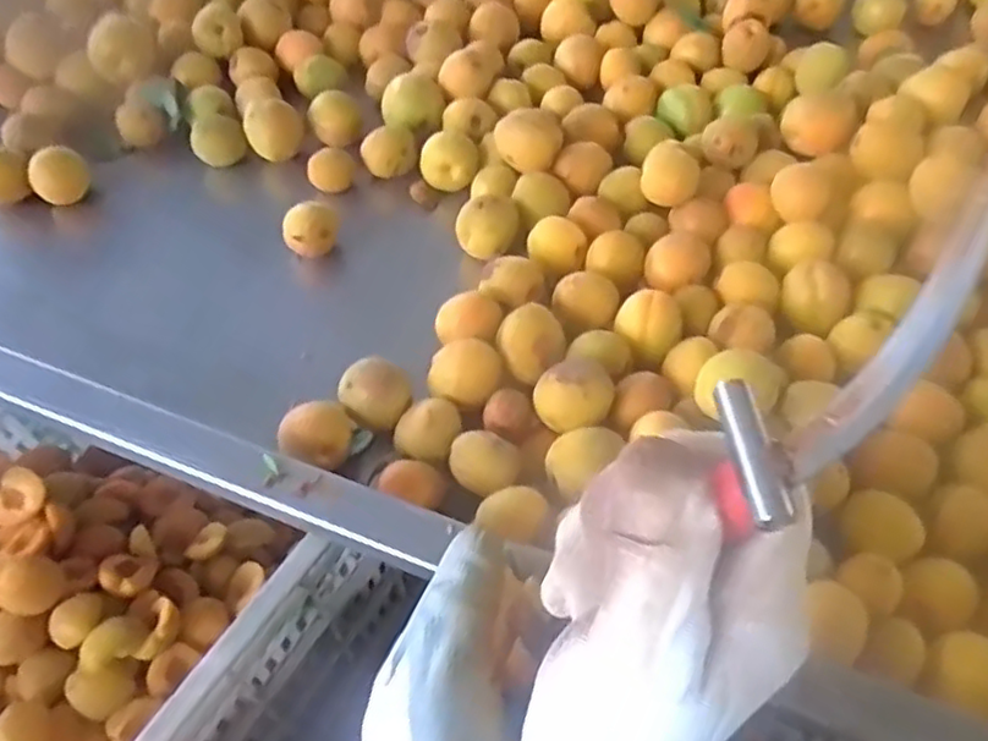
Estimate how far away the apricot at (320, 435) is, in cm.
43.7
